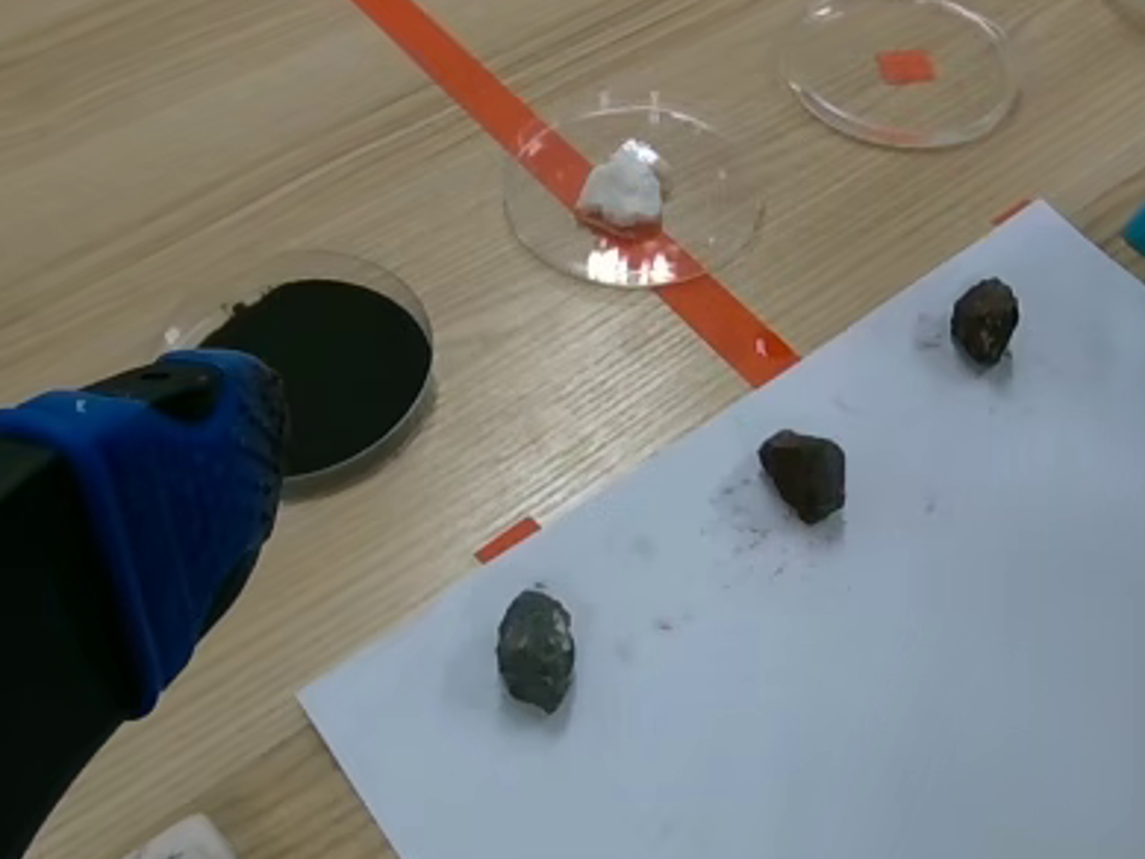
Q1. Not the length, the width: how wide is the rough dark brown mineral located at (805, 469)? Use a full sentence.
A1. The rough dark brown mineral located at (805, 469) has a width of 2.2 cm.

Q2. Which object, the small rock located at (987, 307) or the white paper located at (943, 789), has more distance to the camera? Use a full sentence.
A2. Out of the small rock located at (987, 307) and the white paper located at (943, 789), the one further from the camera is the small rock.

Q3. depth from camera for the rough dark brown mineral located at (805, 469)
Use a full sentence.
A3. The camera is separated from the rough dark brown mineral located at (805, 469) by 32.8 cm.

